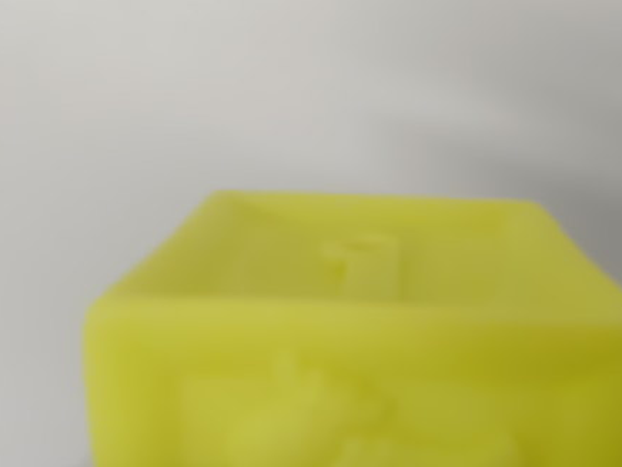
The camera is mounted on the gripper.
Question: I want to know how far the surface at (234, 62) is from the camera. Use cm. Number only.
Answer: 23.8

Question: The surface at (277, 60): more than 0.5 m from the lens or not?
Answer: nope

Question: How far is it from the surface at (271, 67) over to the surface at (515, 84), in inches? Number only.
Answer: 3.1

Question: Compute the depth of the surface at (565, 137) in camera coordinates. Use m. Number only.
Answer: 0.235

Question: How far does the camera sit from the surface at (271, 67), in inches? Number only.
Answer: 9.3

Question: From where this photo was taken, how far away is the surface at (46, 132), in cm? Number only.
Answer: 24.9

